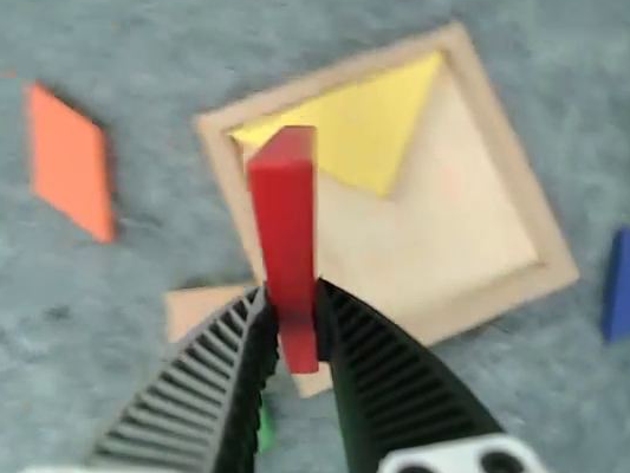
I need to know: is the spot at pixel x=398, y=426 over 20 centimetres from the camera? True or false? false
Now find how far the spot at pixel x=575, y=115 is from the spot at pixel x=398, y=426. Answer in centimeters. No need to be exact. Say it as you would aloud. eighteen centimetres
Work out how far the spot at pixel x=342, y=247 is from the spot at pixel x=374, y=285. Answer in centimeters. No need to be exact. Say it as you would aloud. two centimetres
Now find how far the spot at pixel x=621, y=66 is from the spot at pixel x=495, y=172. Answer in centimeters. No need to be exact. Say it as you would aloud. seven centimetres
What depth does the camera see the spot at pixel x=495, y=172 at? Answer in centimeters. No need to be exact. Say it as you would aloud. twenty-one centimetres
Is the spot at pixel x=575, y=115 nearer than 10 centimetres to the camera or not? True or false? false
